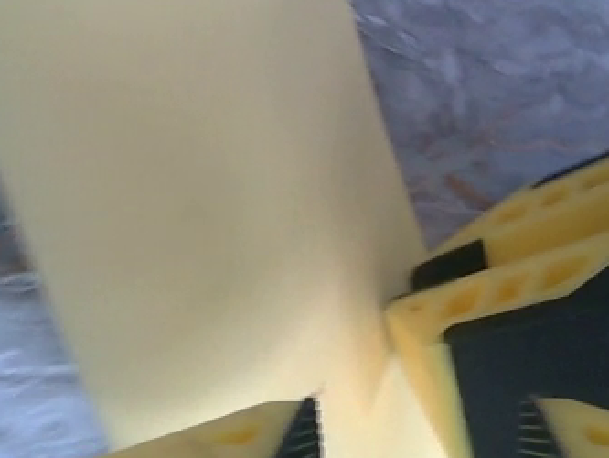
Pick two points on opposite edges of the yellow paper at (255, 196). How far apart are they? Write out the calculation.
Actual size ≈ 7.9 cm
Edges: (37, 264), (392, 155)
Apparent size = √((392 - 37)² + (264 - 155)²) = 371 px
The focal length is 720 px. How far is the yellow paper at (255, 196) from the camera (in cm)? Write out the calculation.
Depth = focal length · actual size / apparent size = 720 · 7.9 / 371 = 15.3 cm
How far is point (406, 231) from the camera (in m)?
0.176
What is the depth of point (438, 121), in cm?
18.0
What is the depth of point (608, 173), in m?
0.161
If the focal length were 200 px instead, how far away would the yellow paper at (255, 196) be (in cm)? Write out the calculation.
Depth = focal length · actual size / apparent size = 200 · 7.9 / 371 = 4.3 cm
